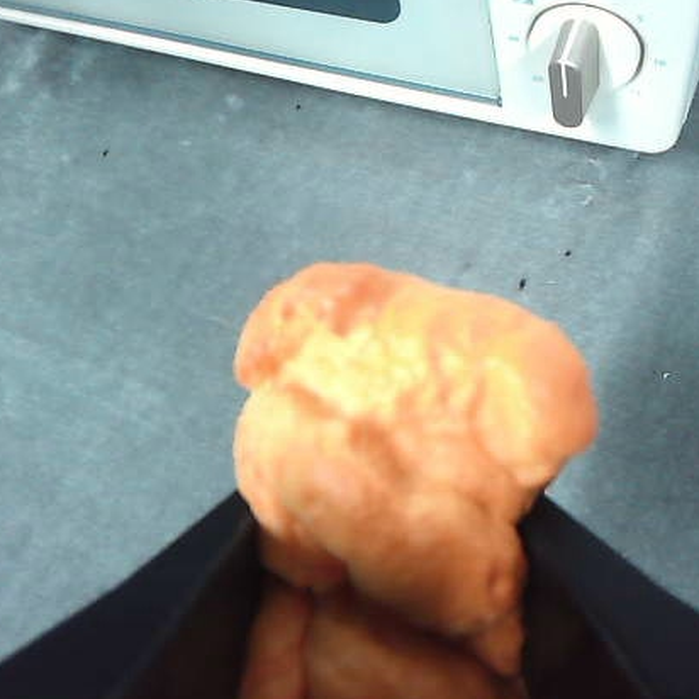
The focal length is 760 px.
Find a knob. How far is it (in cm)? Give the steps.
Location: (574, 56)
Edges: (574, 19), (574, 126)
Apparent size = 126 − 19 = 107 px
Physical size ≈ 3.3 cm
Depth = focal length × physical size ÷ apparent size = 760 × 3.3 ÷ 107 = 23.4 cm
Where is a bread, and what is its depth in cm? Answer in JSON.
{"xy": [409, 435], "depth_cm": 10.3}
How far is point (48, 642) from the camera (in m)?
0.076
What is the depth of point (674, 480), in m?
0.263
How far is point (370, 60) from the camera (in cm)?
30.0
